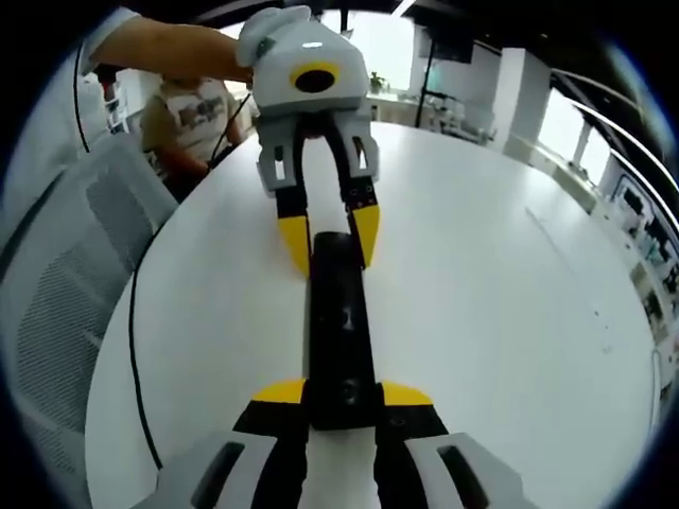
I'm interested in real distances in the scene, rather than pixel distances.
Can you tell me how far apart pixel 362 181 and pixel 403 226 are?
8.8 cm

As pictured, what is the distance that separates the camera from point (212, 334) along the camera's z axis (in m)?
0.141

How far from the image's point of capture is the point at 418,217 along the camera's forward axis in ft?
0.790

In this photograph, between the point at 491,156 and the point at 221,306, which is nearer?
the point at 221,306

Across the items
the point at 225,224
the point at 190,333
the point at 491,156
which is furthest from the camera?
the point at 491,156

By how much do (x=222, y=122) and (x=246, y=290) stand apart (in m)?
0.993

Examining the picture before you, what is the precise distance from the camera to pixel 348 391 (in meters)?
0.105

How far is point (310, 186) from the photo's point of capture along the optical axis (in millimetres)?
275

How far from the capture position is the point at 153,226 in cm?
21.5

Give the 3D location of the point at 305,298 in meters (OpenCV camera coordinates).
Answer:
(-0.027, 0.019, 0.166)

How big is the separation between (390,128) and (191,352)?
671 mm

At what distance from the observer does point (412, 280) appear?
0.596 ft

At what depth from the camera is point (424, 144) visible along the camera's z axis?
1.493 ft

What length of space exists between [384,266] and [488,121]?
330.0 centimetres

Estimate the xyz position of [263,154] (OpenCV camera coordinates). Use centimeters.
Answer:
(-5.9, -9.0, 14.6)

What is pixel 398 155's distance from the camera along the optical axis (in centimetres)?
37.7
